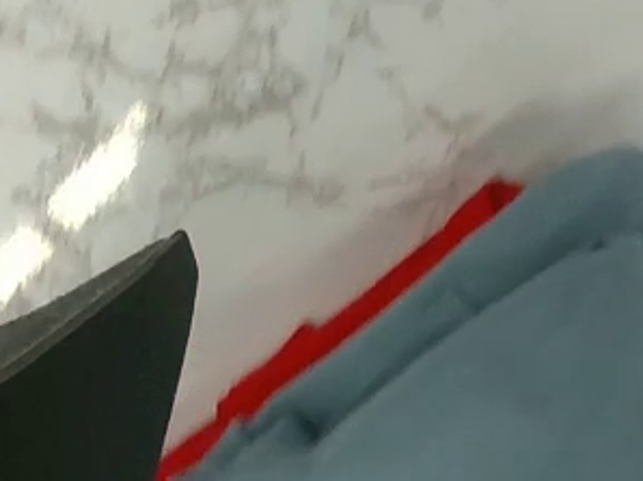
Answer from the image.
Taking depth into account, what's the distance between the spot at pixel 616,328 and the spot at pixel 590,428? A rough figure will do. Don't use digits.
Three centimetres

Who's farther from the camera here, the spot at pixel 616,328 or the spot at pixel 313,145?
The spot at pixel 313,145

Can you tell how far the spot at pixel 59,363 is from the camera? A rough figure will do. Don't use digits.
Ten centimetres

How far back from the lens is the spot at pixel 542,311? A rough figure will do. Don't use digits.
Twenty-eight centimetres

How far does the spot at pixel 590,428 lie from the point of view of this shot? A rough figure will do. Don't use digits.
Twenty-eight centimetres

